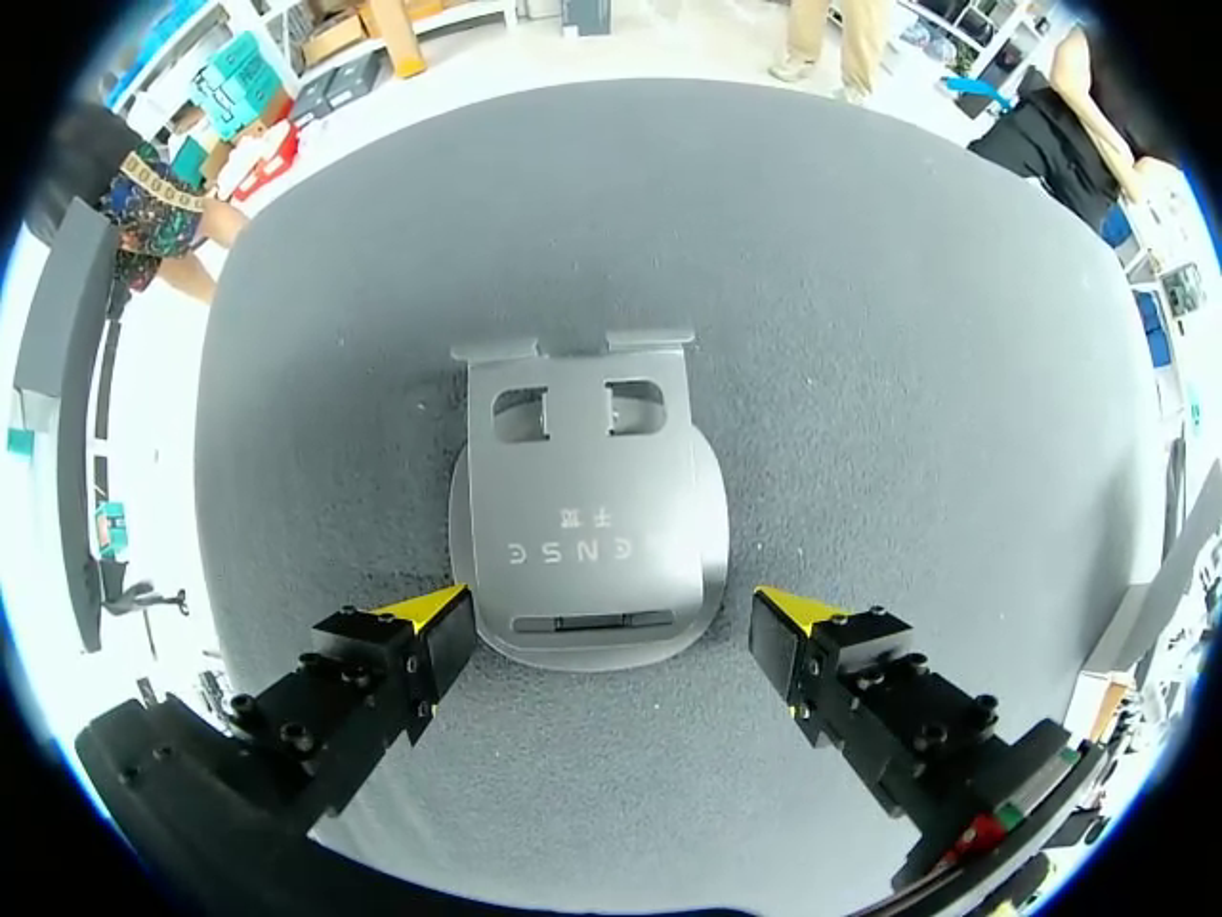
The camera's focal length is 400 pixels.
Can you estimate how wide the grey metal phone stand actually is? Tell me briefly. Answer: 8.3 cm, roughly.
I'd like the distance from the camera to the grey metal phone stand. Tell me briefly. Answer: Somewhere near 9.8 cm.
